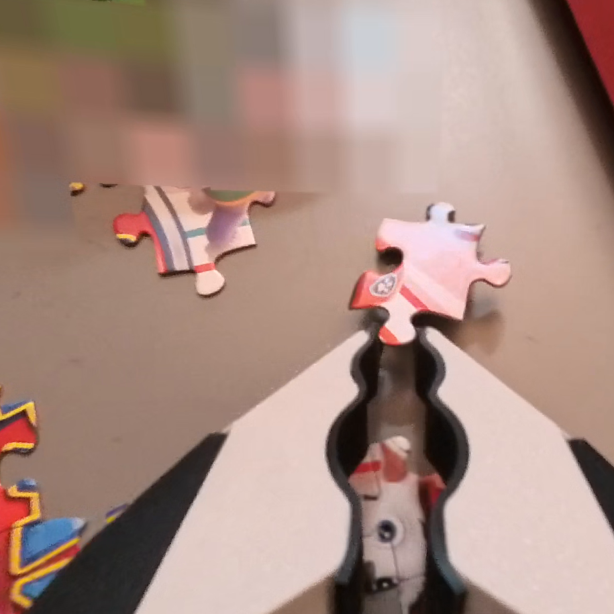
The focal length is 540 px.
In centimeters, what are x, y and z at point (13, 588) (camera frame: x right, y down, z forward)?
(-8.2, 8.2, 16.3)

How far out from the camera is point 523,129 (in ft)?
0.587

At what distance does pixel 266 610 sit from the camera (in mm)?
63

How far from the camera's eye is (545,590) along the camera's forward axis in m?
0.060

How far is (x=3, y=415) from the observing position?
18.3 cm

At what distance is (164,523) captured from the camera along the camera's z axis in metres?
0.079

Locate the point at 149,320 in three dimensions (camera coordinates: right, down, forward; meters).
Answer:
(-0.047, 0.006, 0.184)

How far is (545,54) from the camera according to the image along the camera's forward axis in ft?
0.613

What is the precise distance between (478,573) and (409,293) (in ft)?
0.313

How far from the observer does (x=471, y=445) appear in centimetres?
8.7

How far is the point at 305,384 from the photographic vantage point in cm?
10.8

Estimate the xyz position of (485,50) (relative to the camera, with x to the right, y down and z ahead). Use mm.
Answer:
(64, -87, 192)

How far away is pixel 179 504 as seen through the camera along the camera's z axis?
8.2cm
